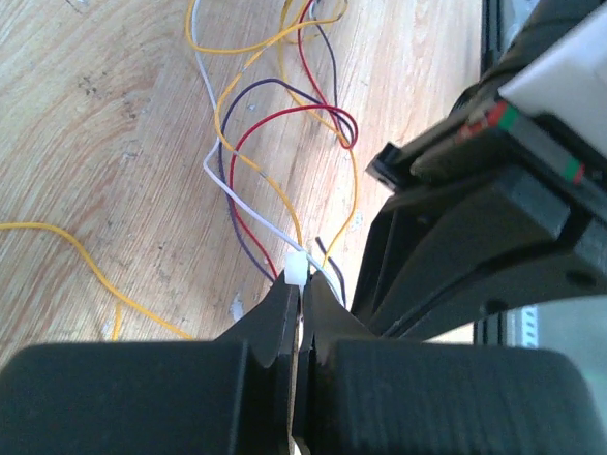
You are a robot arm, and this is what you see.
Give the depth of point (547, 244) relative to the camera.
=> The camera is 11.7 centimeters from point (547, 244).
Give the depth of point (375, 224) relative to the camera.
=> The camera is 20.1 centimeters from point (375, 224).
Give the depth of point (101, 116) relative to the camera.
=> The camera is 18.8 centimeters from point (101, 116).
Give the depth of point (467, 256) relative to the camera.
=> The camera is 13.3 centimeters from point (467, 256).
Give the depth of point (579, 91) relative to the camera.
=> The camera is 9.7 centimeters from point (579, 91).
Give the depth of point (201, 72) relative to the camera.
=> The camera is 22.9 centimeters from point (201, 72).
